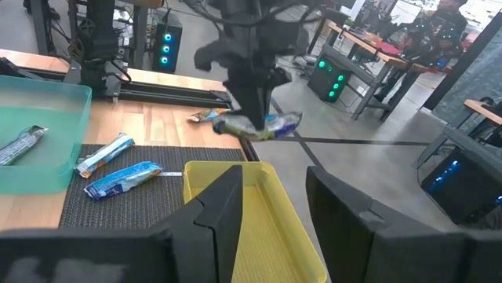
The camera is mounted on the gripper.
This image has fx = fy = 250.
**Suppose you drive the end effector forward by 20 centimetres. Would you still come up short of the yellow tray seen at x=278, y=258? Answer yes or no.**
Yes

**What lateral and vertical jog brings the TCP onto the line toward the yellow tray seen at x=278, y=258?**
Right 3.7 centimetres and down 29.7 centimetres

